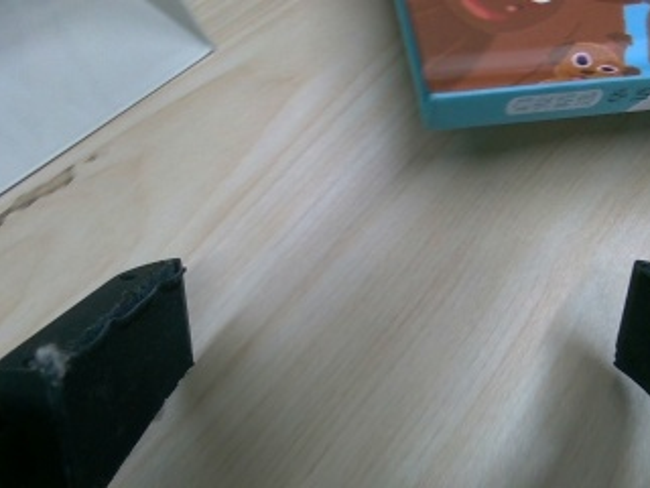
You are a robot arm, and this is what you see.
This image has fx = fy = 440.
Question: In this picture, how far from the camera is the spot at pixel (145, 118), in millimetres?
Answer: The spot at pixel (145, 118) sits about 135 mm away.

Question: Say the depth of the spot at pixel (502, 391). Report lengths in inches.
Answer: The spot at pixel (502, 391) sits about 3.7 in away.

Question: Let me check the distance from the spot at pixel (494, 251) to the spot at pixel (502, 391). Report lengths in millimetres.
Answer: It's about 34 mm.

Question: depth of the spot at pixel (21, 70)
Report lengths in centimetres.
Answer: About 14.7 cm.

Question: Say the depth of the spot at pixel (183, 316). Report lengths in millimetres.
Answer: 83 mm.

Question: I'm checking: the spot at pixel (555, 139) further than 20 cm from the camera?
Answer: no

